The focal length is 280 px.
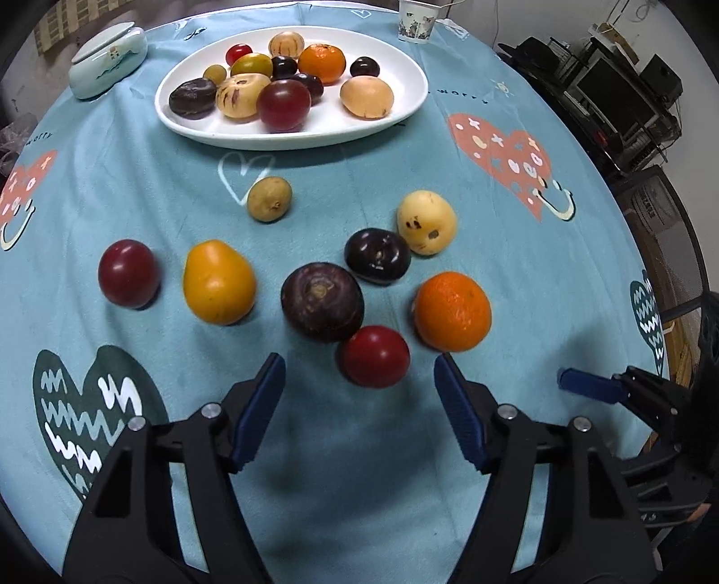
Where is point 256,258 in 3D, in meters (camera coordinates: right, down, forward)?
(-0.059, -0.015, 0.149)

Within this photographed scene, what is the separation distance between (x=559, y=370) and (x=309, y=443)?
0.607ft

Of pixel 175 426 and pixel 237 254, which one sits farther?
pixel 237 254

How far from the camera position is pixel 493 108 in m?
0.270

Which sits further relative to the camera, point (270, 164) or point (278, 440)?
point (270, 164)

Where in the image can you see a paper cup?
(417, 19)

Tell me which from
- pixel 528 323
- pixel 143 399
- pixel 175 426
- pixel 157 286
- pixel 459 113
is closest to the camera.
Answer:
pixel 175 426

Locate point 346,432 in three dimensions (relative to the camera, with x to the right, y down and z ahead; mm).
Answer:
(-7, 75, 126)

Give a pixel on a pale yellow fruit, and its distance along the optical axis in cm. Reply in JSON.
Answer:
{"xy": [427, 222], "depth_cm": 14.7}

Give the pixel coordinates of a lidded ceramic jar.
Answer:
[107, 61]

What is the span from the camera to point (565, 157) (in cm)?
27.5

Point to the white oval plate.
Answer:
(404, 107)

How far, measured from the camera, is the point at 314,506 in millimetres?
107

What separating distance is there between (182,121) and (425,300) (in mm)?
227

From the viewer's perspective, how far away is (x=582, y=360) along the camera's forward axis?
173mm

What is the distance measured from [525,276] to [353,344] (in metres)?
0.150

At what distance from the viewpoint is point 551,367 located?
16.4cm

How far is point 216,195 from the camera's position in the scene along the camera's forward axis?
0.517ft

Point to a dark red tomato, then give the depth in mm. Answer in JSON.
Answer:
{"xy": [129, 273], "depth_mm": 104}

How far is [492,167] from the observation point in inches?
8.76

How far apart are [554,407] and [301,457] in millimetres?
179

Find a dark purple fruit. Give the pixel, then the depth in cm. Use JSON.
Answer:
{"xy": [322, 301], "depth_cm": 13.0}

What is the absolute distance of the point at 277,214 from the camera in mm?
152
